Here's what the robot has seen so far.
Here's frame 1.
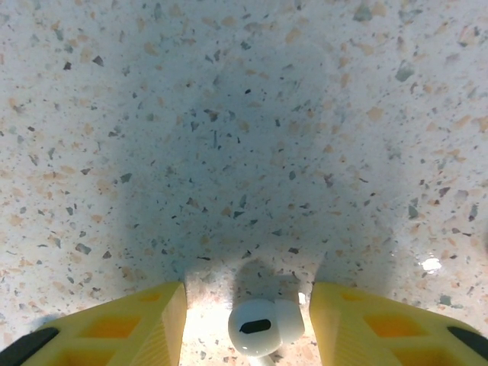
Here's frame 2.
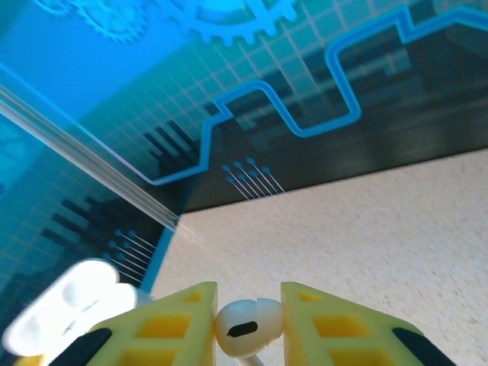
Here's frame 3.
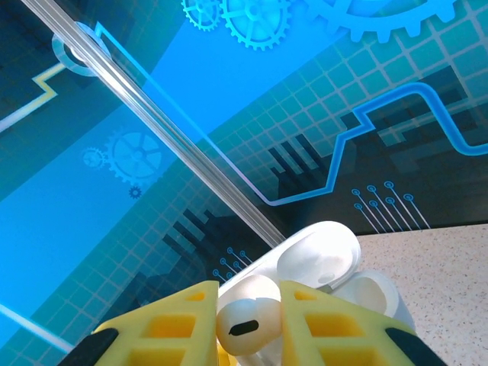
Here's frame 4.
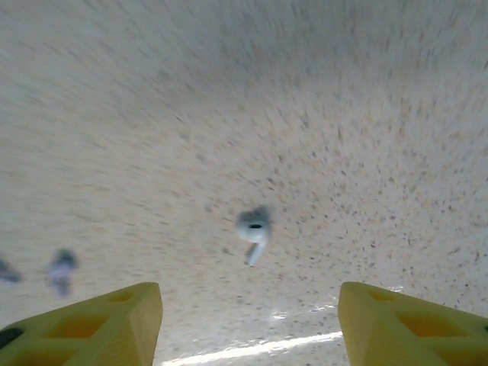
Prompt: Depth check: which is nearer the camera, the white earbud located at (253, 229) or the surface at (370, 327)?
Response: the surface at (370, 327)

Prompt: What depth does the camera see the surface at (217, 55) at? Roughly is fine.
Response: 20 cm

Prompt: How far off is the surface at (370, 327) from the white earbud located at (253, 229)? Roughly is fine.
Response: 13 cm

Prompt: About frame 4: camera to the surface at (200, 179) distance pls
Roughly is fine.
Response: 21 cm

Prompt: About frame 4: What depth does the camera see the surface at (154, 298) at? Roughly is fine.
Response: 9 cm

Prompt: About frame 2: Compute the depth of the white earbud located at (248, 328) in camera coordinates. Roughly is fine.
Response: 8 cm

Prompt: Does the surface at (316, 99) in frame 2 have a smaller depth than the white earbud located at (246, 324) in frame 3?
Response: no

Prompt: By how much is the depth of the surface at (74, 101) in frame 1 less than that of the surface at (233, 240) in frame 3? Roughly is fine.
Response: 77 cm

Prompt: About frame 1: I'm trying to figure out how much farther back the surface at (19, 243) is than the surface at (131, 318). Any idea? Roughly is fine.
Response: 2 cm

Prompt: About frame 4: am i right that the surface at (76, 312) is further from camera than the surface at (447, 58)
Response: no

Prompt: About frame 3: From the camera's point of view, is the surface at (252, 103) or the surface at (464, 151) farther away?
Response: the surface at (252, 103)

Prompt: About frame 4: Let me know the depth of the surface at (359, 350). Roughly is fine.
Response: 8 cm

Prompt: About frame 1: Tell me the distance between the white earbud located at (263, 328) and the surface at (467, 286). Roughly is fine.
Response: 6 cm

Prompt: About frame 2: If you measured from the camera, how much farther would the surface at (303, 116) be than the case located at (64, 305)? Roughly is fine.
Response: 40 cm

